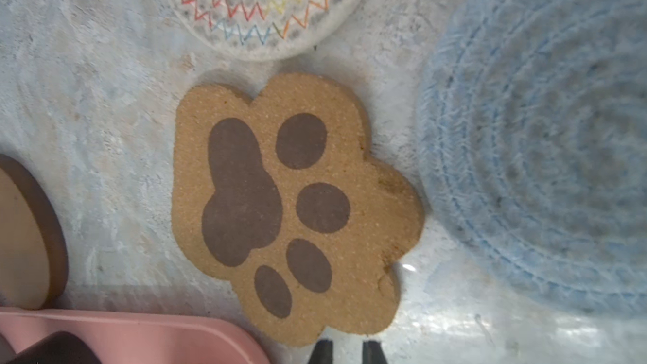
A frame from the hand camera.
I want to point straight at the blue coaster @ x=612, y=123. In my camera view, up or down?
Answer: up
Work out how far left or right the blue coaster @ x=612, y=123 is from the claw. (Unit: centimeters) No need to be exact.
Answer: 8 to the right
